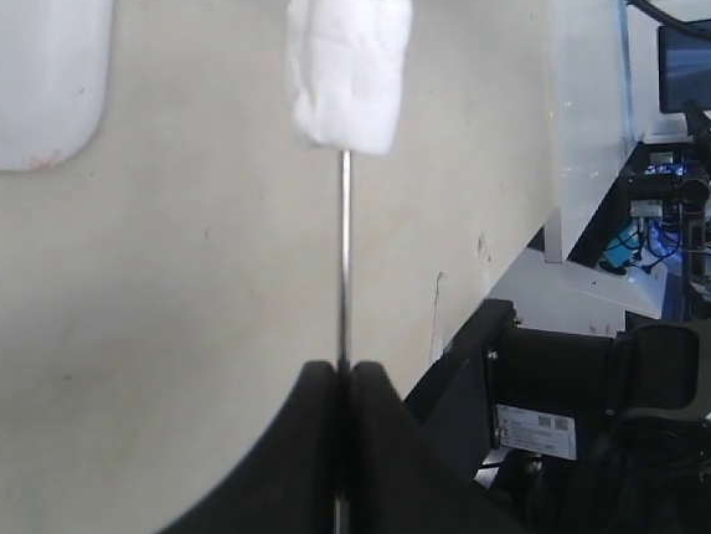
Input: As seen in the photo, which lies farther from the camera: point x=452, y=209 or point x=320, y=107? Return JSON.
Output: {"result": "point x=452, y=209"}
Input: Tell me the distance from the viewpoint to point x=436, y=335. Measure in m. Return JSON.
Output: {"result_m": 0.470}
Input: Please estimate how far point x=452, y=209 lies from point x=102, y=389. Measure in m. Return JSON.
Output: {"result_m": 0.346}
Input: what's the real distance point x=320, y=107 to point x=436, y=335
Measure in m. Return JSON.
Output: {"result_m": 0.388}
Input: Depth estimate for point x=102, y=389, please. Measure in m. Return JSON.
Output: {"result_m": 0.209}
